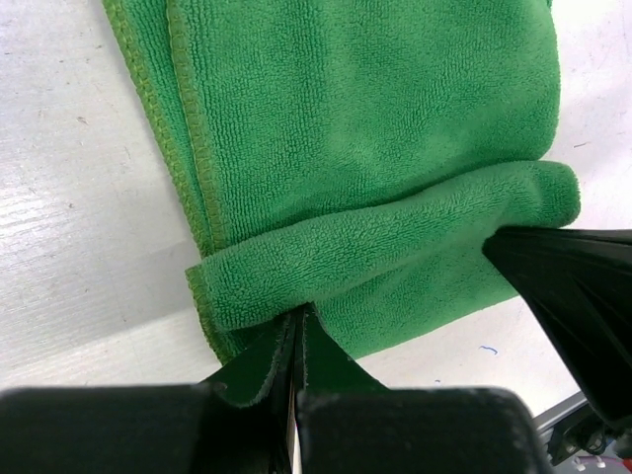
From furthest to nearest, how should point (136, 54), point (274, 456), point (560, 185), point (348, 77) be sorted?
1. point (560, 185)
2. point (348, 77)
3. point (136, 54)
4. point (274, 456)

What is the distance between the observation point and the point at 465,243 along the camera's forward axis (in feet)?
0.528

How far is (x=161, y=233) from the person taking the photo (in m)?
0.137

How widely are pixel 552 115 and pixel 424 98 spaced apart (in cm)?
6.3

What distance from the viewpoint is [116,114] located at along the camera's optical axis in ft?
0.377

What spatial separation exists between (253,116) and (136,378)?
4.66 inches

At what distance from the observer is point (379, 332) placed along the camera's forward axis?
16.6 cm

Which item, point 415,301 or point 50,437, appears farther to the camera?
point 415,301

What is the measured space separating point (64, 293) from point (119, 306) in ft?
0.060

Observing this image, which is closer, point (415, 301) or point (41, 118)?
point (41, 118)

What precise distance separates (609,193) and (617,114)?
0.183ft

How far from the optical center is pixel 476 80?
145 mm

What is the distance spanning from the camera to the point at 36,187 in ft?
0.376

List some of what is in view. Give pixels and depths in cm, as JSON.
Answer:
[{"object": "short roll", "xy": [395, 257], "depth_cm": 14.0}]

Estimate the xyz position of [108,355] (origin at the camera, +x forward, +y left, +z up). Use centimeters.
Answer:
(14.9, 8.4, -4.5)

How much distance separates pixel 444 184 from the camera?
6.00 inches

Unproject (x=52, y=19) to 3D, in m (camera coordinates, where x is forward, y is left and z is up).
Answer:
(0.100, 0.071, 0.058)

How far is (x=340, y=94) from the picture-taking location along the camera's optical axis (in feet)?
0.421
